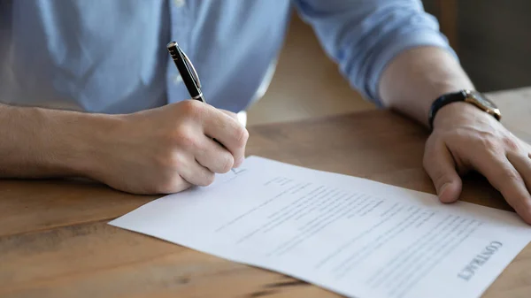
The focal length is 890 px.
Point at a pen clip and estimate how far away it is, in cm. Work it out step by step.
Position in the image: (192, 68)
Edges: (181, 49), (200, 87)
Apparent span = √((200 − 181)² + (87 − 49)²) = 42 px
Physical span ≈ 3.6 cm
Distance from the camera = focal length × physical span / apparent span = 890 × 3.6 / 42 = 76.3 cm
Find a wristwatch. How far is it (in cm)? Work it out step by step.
Position in the image: (465, 98)
Edges: (431, 106), (493, 103)
Apparent span = √((493 − 431)² + (106 − 103)²) = 62 px
Physical span ≈ 5.8 cm
Distance from the camera = focal length × physical span / apparent span = 890 × 5.8 / 62 = 83.3 cm
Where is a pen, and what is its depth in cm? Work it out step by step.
Position in the image: (188, 74)
Edges: (172, 42), (234, 172)
Apparent span = √((234 − 172)² + (172 − 42)²) = 144 px
Physical span ≈ 12.2 cm
Distance from the camera = focal length × physical span / apparent span = 890 × 12.2 / 144 = 75.4 cm
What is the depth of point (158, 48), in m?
0.956
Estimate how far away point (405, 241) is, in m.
0.647
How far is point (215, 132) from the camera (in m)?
0.724
